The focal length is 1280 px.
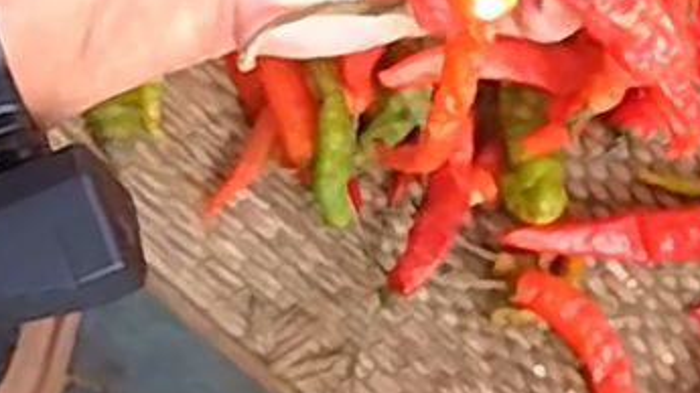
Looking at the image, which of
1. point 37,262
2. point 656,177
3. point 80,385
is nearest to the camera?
point 37,262

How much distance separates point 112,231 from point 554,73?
0.205m

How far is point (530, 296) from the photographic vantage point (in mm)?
428

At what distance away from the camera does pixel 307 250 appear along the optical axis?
427mm

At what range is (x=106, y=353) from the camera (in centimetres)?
77.0

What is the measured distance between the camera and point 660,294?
446 mm

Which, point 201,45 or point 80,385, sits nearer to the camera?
point 201,45

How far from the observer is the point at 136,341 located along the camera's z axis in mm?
773

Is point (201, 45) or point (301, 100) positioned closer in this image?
point (201, 45)

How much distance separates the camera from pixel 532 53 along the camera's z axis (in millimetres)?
438

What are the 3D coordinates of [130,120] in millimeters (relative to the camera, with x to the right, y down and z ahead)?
(-72, -25, 421)

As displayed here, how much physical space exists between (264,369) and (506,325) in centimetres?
8.7

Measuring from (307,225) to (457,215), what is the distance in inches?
2.08

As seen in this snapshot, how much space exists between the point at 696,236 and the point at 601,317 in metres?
0.044

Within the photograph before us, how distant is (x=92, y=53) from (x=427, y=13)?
7.6 cm

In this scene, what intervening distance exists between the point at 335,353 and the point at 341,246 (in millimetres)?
42

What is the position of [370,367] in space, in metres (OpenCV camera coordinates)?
(0.007, 0.055, 0.409)

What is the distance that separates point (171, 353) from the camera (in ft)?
2.525

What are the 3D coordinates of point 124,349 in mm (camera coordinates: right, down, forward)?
(-135, 92, 771)

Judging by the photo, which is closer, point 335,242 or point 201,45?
point 201,45

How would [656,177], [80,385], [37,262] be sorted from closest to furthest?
[37,262], [656,177], [80,385]

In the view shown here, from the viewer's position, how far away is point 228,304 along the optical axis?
409mm

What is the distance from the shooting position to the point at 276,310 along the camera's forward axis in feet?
1.343
